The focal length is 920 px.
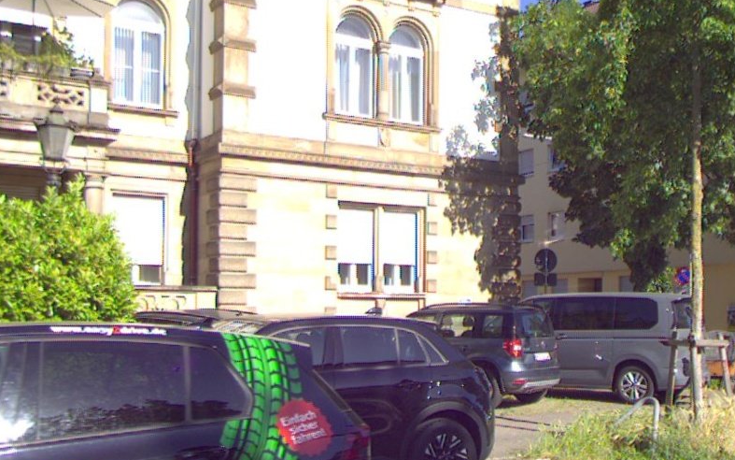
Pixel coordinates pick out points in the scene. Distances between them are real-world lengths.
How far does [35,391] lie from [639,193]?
374 inches

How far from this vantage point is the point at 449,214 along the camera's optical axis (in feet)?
69.8

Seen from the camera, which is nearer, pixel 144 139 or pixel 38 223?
pixel 38 223

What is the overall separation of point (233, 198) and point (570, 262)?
21.5 m

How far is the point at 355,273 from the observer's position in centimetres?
2072

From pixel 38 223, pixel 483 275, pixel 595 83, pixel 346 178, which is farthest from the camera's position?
pixel 483 275

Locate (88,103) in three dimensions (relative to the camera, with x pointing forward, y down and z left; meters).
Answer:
(17.02, -2.21, 5.11)

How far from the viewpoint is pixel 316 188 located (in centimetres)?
1955

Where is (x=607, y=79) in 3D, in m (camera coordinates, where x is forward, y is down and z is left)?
(10.19, -1.57, -2.63)

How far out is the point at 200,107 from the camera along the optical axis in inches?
767

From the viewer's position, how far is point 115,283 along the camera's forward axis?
11.4 metres

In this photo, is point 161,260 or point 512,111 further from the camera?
point 512,111

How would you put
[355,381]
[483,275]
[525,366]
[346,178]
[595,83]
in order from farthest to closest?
[483,275]
[346,178]
[525,366]
[595,83]
[355,381]

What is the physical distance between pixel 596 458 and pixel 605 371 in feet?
23.0

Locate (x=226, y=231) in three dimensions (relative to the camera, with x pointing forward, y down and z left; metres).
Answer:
(18.47, 0.05, 2.84)

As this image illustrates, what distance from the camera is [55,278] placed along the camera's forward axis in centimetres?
1076

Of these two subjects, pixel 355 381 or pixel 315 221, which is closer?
pixel 355 381

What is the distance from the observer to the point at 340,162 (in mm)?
19855

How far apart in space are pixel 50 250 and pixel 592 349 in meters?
9.51

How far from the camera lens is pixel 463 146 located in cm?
2163

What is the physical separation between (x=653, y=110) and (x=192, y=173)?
10.9 metres

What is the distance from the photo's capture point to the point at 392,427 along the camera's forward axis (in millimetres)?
4310

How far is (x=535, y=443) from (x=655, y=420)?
4.27 feet
